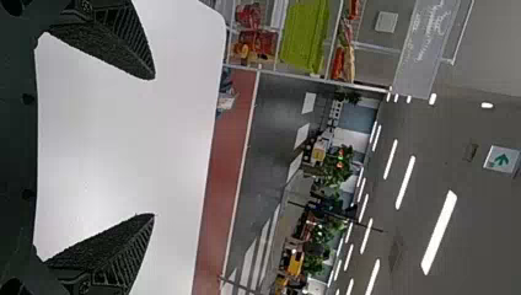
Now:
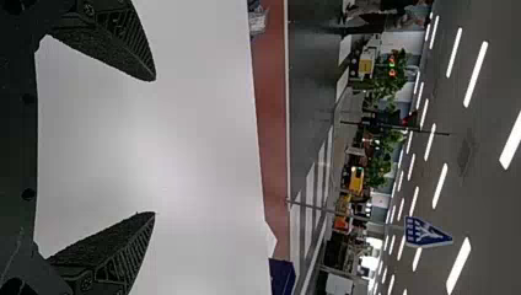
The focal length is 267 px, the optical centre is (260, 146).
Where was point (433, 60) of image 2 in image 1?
[374, 161]
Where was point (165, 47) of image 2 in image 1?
[135, 154]
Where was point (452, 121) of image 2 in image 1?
[386, 219]
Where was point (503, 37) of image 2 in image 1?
[425, 156]
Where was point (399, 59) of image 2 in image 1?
[347, 154]
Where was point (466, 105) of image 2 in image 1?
[397, 207]
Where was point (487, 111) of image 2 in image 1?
[413, 216]
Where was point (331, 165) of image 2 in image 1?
[272, 243]
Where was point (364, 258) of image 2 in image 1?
out of view
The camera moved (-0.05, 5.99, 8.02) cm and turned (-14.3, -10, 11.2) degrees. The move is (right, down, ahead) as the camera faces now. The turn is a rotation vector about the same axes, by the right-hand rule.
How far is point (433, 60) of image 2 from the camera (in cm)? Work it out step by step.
Match in image 1: (374, 161)
Lens distortion: small
With the camera's turn undone = (374, 161) rotated by (14.3, 10, -11.2) degrees = (433, 61)
Shift in y = 61 - 60 = 1 px, too small to triangulate
Depth ≈ 961.4 cm
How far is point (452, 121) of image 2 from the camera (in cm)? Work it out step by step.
Match in image 1: (386, 219)
Lens distortion: small
With the camera's turn undone = (386, 219) rotated by (14.3, 10, -11.2) degrees = (451, 123)
Shift in y = 123 - 121 = 2 px, too small to triangulate
Depth ≈ 626.7 cm
